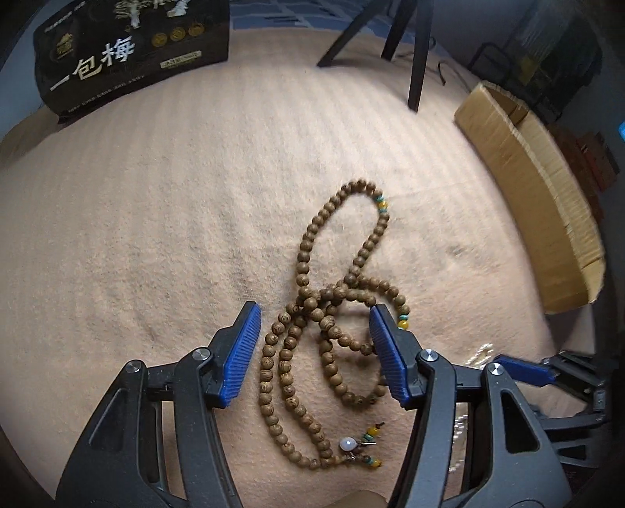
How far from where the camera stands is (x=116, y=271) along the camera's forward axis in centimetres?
11.3

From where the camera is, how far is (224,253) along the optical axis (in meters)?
0.130

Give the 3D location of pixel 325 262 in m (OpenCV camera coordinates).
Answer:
(0.007, 0.009, 0.138)

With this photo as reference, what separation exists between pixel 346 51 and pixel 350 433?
0.406 m

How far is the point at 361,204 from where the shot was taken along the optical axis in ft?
0.516

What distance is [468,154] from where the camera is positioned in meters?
0.209

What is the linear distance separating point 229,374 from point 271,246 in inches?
3.10

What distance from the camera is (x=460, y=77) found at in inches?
12.52

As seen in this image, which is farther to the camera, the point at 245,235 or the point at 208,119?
the point at 208,119

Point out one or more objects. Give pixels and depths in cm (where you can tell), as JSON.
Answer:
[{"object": "cardboard box", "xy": [539, 191]}, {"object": "black printed bag", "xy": [129, 54]}, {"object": "cloth", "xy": [156, 218], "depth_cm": 12.9}, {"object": "long brown wooden bead necklace", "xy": [312, 301]}]

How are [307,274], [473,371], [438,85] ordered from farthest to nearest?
1. [438,85]
2. [307,274]
3. [473,371]

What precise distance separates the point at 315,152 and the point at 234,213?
74mm

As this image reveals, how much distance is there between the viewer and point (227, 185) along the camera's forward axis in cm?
14.6

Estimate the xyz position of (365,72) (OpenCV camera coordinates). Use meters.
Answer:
(0.065, -0.215, 0.235)

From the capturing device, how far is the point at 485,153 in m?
0.199

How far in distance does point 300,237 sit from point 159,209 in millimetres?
95

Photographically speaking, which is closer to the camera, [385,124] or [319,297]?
[319,297]

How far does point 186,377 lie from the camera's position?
0.062 meters
